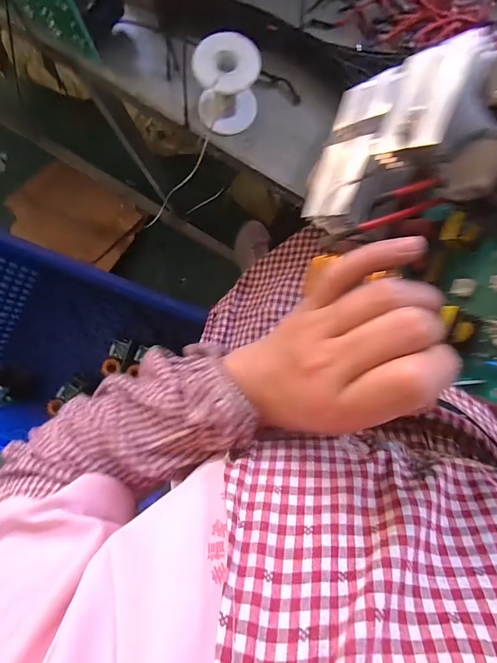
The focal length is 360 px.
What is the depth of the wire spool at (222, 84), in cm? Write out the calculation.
Endpoints: (226, 31), (226, 136)
Physical span ≈ 10.9 cm
Span in pixels = 136 - 31 = 105 px
Distance = focal length × physical span / span in pixels = 360 × 10.9 / 105 = 37.4 cm
